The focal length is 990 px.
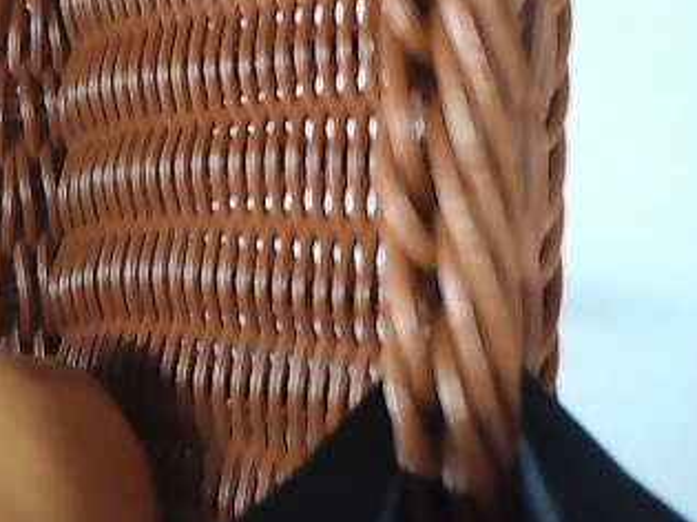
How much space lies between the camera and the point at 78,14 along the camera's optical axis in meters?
0.25

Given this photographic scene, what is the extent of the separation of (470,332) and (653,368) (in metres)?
0.20

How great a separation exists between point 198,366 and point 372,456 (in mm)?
120

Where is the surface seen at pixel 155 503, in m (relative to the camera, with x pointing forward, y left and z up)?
(0.219, 0.040, -0.050)

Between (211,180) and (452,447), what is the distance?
123 mm

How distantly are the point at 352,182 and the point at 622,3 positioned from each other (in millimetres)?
173

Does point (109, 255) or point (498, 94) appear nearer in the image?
point (498, 94)

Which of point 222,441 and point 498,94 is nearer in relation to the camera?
point 498,94

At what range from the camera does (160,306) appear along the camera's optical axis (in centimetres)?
22.7

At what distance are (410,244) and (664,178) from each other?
21.5 cm

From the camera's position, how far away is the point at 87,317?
9.68 inches

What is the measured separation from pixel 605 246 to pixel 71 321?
15.7 cm

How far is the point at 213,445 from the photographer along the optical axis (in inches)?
8.44

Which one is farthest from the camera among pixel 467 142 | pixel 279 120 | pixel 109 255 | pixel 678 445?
pixel 678 445

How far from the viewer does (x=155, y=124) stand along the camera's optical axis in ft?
0.75

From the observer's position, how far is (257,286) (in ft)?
0.68

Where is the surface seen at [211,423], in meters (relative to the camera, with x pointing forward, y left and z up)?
(0.215, 0.028, -0.034)

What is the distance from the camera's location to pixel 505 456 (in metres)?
0.11

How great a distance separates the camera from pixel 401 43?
0.11 m

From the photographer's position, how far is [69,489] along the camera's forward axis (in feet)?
0.64

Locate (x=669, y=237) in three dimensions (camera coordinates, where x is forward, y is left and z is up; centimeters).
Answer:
(29.5, -9.7, 0.7)

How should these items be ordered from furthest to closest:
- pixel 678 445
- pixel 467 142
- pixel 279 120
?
1. pixel 678 445
2. pixel 279 120
3. pixel 467 142

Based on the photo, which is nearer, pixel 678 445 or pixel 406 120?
pixel 406 120
